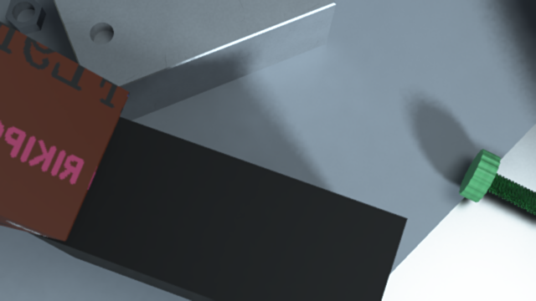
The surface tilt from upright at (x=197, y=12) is 90 degrees.
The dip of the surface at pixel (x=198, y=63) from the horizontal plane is 90 degrees.
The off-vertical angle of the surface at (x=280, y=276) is 90 degrees.
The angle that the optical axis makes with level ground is 75 degrees.
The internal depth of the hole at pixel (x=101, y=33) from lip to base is 0.7 cm.
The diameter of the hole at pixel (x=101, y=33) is 0.8 cm.
